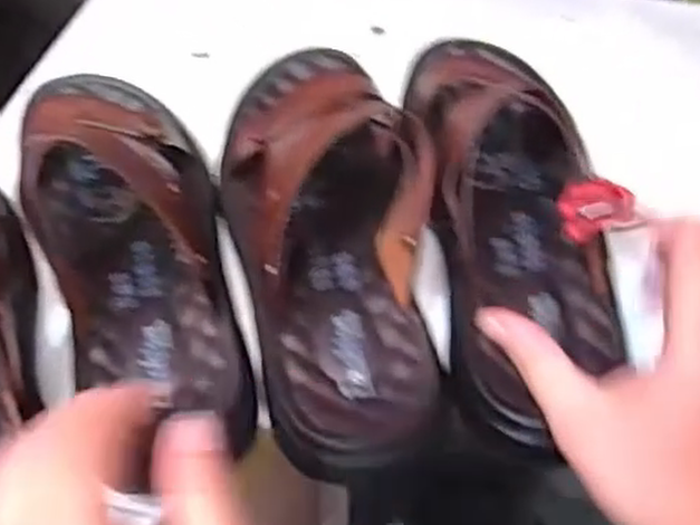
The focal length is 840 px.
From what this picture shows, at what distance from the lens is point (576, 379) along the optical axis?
0.323 metres

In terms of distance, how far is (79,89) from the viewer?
55.2 centimetres

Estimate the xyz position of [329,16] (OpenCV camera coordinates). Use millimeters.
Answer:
(-16, -191, 655)

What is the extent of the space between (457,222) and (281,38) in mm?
280

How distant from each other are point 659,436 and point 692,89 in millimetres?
369

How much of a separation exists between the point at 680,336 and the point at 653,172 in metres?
0.275

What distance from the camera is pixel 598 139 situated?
0.580 metres

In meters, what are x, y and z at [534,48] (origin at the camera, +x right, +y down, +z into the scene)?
(0.138, -0.160, 0.633)

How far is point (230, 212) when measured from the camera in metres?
0.515

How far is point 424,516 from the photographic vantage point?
3.558ft

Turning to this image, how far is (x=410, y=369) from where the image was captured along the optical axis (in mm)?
422

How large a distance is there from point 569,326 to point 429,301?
79 millimetres

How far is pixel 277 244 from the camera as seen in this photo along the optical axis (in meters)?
0.413

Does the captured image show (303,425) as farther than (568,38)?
No

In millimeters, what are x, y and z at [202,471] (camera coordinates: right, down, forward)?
(-51, 72, 290)

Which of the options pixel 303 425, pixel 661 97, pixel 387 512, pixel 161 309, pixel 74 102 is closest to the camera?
pixel 303 425

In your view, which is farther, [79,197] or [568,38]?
[568,38]

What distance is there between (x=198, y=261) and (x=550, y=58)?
33.9 centimetres

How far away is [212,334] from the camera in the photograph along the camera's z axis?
0.437 meters

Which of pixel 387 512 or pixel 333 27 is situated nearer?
pixel 333 27

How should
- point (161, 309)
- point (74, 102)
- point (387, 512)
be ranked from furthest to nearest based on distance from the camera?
point (387, 512), point (74, 102), point (161, 309)

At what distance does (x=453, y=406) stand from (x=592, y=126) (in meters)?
0.255

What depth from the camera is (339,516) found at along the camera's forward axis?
3.522 feet
